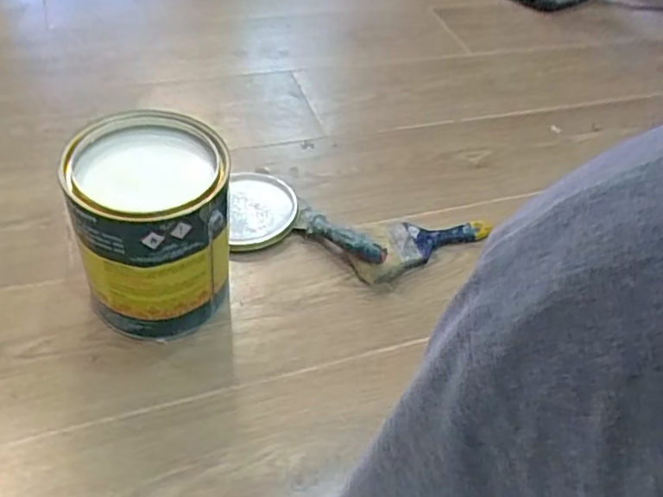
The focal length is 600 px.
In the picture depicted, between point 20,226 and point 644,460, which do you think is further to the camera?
point 20,226

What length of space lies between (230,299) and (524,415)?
585mm

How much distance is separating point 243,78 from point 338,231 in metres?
0.467

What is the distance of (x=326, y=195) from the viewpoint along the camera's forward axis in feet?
2.934

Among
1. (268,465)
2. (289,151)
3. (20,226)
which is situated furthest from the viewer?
(289,151)

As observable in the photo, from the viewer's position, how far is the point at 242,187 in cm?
88.3

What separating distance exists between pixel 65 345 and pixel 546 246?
24.80 inches

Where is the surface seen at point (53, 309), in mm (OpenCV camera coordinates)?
(-334, 73, 718)

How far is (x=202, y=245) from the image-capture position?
24.17 inches

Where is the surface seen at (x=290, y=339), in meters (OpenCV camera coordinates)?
(-0.049, 0.109, 0.716)

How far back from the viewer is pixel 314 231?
2.695 feet

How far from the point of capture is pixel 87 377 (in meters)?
0.662

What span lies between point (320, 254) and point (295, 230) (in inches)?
1.92

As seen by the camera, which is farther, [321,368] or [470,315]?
[321,368]

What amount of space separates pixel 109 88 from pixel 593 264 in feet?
3.476

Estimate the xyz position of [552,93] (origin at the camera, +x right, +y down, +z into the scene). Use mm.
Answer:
(431, -302, 1165)

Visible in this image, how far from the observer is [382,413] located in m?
0.671

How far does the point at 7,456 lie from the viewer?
0.596 m

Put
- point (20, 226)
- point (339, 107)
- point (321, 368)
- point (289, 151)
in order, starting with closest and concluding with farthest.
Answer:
point (321, 368) → point (20, 226) → point (289, 151) → point (339, 107)

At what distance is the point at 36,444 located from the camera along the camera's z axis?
23.84 inches

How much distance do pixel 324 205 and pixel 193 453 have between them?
397 mm

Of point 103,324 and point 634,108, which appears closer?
point 103,324

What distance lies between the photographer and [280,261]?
80.0cm
